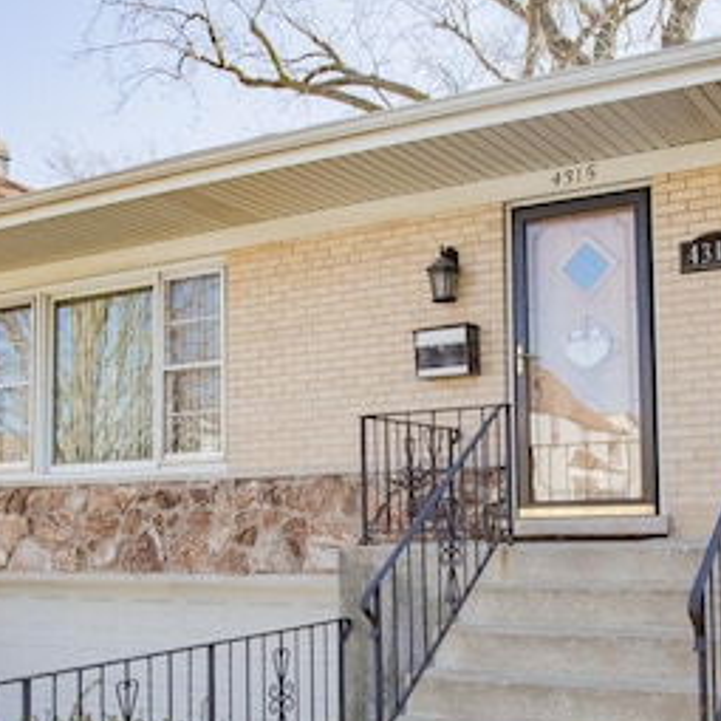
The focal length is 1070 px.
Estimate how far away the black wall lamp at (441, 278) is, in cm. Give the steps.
Endpoints: (443, 245), (443, 304)
True size ≈ 37.9 cm
Size in the image = 304 - 245 = 59 px
Distance = focal length × true size / size in the image = 1070 × 37.9 / 59 = 687.3 cm
